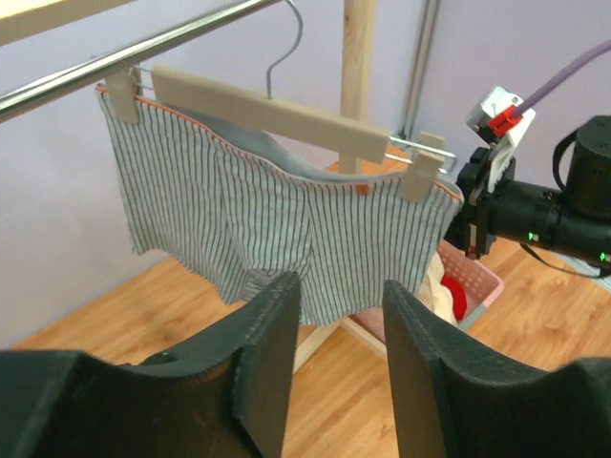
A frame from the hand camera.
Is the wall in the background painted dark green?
No, the wall is a pale greyish-lavender colour.
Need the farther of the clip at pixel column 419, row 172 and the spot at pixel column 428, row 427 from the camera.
the clip at pixel column 419, row 172
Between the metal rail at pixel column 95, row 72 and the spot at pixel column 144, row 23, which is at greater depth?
the spot at pixel column 144, row 23
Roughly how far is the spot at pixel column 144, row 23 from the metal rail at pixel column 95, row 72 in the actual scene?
approx. 41cm
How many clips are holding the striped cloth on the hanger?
Two clips are holding the striped cloth.
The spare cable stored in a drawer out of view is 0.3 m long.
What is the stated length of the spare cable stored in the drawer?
The stated length of the spare cable is 0.3 m.
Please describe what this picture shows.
The picture shows a striped cloth suspended from a hanger near a metal rail, with dark gripper fingers in the foreground, a black robotic arm at the right and a pink basket on a wood-toned floor.
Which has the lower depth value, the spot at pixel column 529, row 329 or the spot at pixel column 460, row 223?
the spot at pixel column 460, row 223
